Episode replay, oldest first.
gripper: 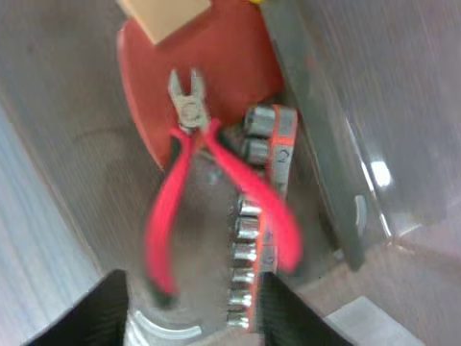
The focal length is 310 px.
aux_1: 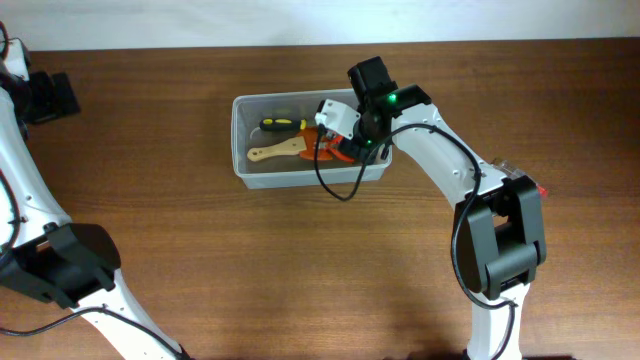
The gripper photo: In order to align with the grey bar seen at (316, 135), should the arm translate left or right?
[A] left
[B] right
[B] right
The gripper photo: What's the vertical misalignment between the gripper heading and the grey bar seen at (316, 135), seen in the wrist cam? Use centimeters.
Up by 1.6 cm
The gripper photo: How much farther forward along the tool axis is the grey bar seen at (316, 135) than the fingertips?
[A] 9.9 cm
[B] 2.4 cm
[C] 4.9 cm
[A] 9.9 cm
